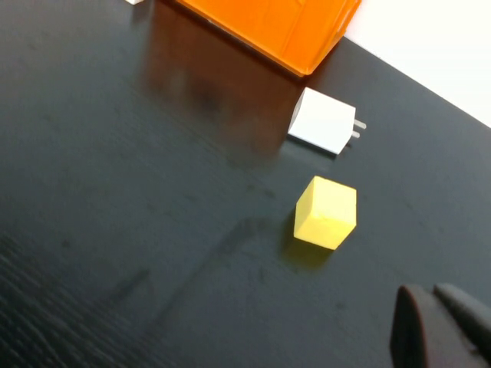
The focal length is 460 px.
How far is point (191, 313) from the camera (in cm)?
29.6
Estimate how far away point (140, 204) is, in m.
0.332
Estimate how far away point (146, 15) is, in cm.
47.0
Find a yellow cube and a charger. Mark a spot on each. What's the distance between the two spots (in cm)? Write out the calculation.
Yellow cube: pixel (326, 206), depth ≈ 34.2 cm
Charger: pixel (324, 122), depth ≈ 42.2 cm
Difference in the image plane ≈ 7.5 cm
Depth difference = 42.2 − 34.2 = 8.0 cm
Distance = √(difference in the image plane² + depth difference²) = √(7.5² + 8.0²) = 11.0 cm
